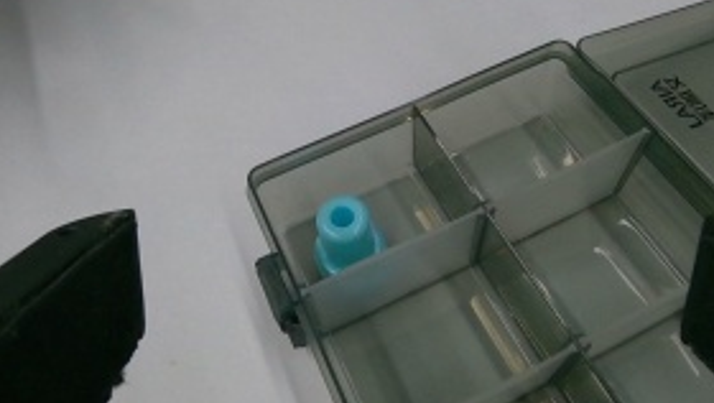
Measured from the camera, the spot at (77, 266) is 72 mm away.
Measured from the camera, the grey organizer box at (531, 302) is 168 mm away.
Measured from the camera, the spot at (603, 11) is 263 mm away.
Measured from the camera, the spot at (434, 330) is 197 mm away.
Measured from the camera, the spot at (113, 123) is 262 mm away.
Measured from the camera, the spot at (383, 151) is 211 mm away.
